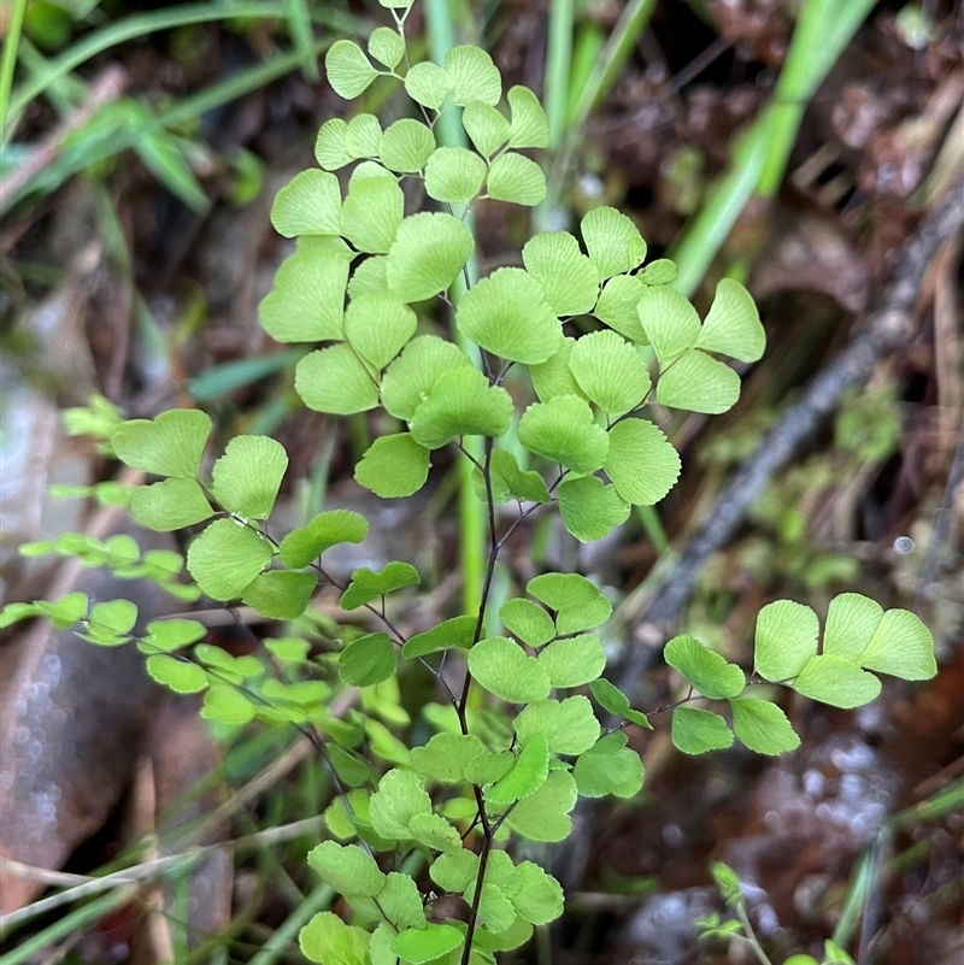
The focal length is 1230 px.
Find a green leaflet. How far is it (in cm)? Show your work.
Position in the image: (510, 317)
Opposite edges: (469, 290), (557, 347)
Apparent size = √((557 − 469)² + (347 − 290)²) = 105 px
True size ≈ 1.3 cm
Depth = focal length × true size ÷ apparent size = 1230 × 1.3 ÷ 105 = 15.2 cm
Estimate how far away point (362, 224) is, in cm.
15.7
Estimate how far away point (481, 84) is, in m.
0.167
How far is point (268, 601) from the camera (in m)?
0.162
